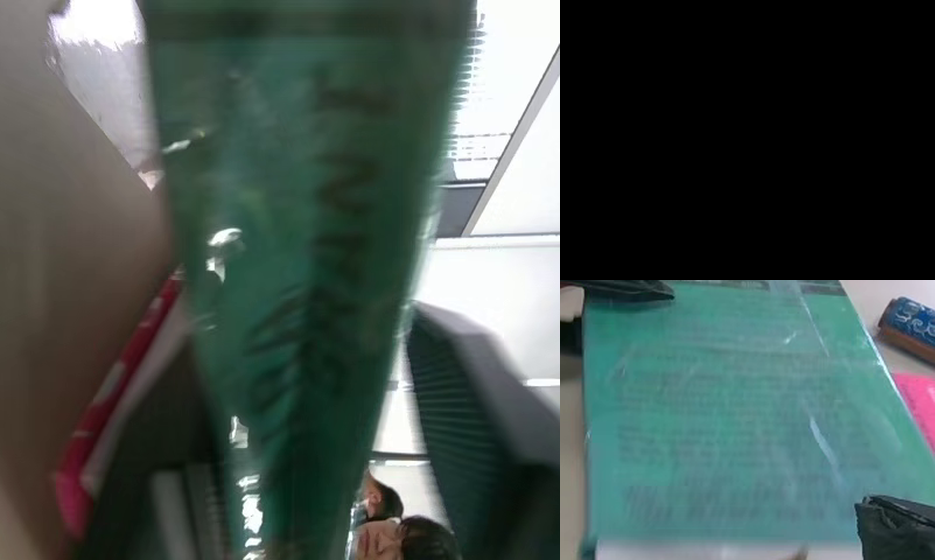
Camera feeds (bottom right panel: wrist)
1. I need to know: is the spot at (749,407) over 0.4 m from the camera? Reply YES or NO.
NO
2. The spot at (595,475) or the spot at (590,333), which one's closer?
The spot at (595,475)
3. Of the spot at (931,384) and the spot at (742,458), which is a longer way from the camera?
The spot at (931,384)
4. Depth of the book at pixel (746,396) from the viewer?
0.243 m
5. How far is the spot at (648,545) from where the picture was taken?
0.179 m
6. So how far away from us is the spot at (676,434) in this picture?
0.217 m
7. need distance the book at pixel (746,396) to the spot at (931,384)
0.189 m
